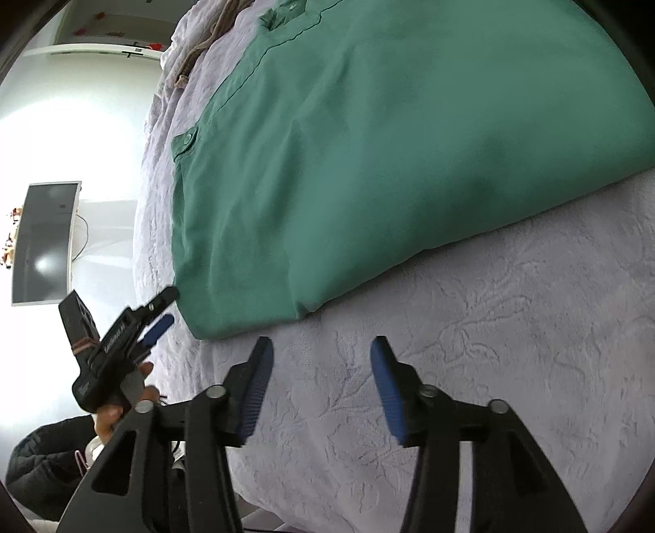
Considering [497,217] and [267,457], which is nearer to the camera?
[497,217]

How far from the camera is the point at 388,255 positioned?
0.125 m

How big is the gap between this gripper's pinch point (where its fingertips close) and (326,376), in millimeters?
61

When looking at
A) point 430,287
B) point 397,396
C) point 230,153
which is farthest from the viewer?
point 230,153

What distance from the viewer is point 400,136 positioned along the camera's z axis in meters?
0.103

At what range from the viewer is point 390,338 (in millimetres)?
146

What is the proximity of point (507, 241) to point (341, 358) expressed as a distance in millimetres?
129

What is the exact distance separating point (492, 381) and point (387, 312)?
76mm

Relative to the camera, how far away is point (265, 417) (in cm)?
22.9

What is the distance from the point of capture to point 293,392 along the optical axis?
0.202m

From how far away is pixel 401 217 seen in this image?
0.112 m

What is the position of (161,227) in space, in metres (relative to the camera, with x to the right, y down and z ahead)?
(-0.299, -0.097, 0.401)

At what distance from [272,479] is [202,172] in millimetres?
362

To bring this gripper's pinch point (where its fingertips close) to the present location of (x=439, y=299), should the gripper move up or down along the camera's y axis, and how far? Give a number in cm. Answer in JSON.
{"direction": "up", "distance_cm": 2.5}

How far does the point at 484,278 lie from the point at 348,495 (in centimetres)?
20.6

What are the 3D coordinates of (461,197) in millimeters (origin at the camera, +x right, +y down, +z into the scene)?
(61, -35, 93)

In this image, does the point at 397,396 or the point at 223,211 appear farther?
the point at 223,211

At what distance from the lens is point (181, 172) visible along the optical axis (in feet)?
0.874

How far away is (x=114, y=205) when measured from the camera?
3.746 feet

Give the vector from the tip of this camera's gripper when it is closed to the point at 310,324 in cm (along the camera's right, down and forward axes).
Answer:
(-0.9, -0.2, 5.9)

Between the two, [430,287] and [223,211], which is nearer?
[430,287]

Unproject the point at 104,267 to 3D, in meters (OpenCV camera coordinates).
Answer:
(-1.253, -0.069, 1.062)

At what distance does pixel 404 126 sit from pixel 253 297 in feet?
0.553

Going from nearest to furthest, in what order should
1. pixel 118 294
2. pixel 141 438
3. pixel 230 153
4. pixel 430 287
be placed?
pixel 141 438
pixel 430 287
pixel 230 153
pixel 118 294

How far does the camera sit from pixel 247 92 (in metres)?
0.201

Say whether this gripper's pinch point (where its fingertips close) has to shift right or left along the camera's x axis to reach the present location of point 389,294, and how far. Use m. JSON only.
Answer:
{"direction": "right", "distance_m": 0.040}

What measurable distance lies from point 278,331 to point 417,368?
0.122m
